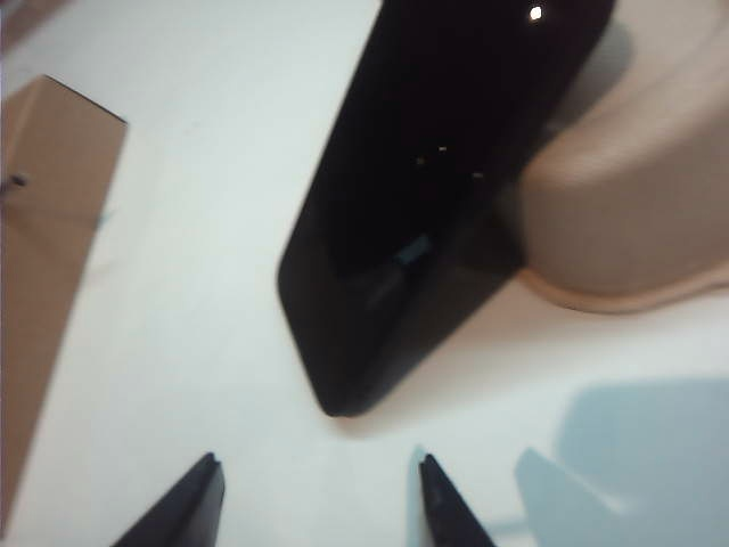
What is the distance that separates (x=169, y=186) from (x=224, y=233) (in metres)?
0.08

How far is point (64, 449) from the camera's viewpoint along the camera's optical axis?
30.4cm

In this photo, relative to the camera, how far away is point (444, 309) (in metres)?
0.20

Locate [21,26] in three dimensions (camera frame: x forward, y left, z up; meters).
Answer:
(0.764, 0.519, 0.364)

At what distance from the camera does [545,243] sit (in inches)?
6.40

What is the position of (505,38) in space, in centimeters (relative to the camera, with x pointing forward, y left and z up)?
(13.6, -3.5, 6.1)

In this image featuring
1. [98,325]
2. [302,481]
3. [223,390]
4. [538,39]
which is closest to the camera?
[538,39]

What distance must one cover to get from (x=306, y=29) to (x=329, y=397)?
0.23m

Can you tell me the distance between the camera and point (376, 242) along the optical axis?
6.76 inches

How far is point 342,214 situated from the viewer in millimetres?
188

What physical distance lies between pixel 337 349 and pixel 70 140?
0.976 ft

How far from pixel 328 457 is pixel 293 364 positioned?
0.04 meters

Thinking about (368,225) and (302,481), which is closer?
(368,225)

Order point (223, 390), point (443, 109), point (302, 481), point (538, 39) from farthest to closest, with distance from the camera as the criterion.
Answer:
point (223, 390)
point (302, 481)
point (443, 109)
point (538, 39)

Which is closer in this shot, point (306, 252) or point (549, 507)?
point (549, 507)

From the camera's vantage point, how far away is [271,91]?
1.039 feet

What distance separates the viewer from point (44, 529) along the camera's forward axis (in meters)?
0.29

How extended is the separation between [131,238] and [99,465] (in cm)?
14.4

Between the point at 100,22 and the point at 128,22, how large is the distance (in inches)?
2.96

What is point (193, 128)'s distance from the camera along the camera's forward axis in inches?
13.96

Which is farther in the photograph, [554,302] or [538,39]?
[554,302]

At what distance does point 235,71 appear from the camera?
0.35 meters

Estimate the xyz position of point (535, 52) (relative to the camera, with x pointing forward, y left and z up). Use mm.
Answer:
(128, -40, 54)
